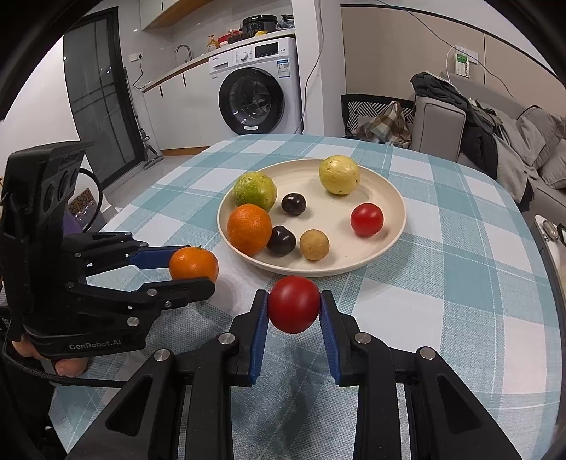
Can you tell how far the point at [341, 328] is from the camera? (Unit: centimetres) 8.7 cm
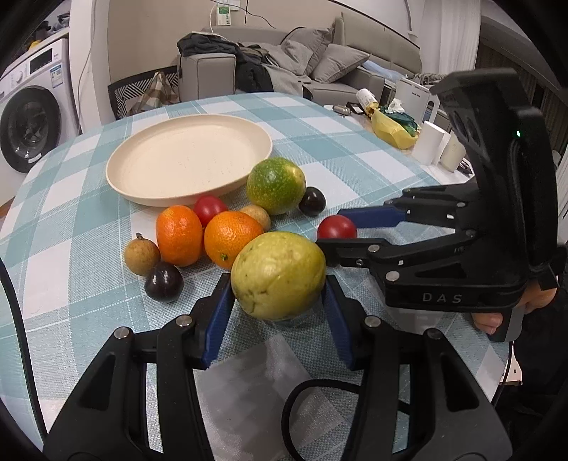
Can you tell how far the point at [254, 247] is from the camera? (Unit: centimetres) 10.7 cm
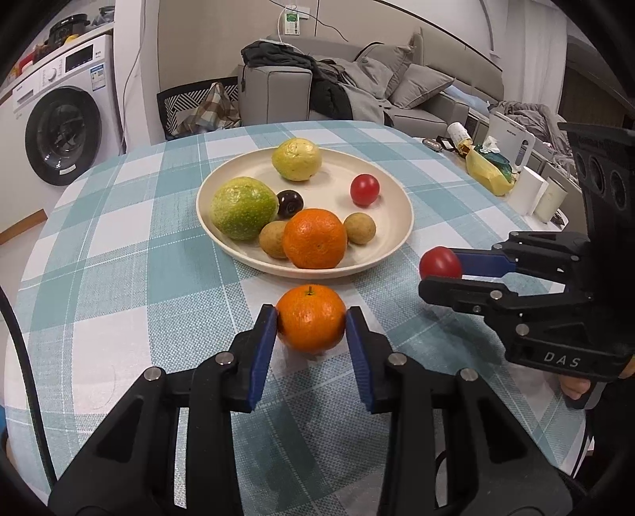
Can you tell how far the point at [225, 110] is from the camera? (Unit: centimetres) 128.1 cm
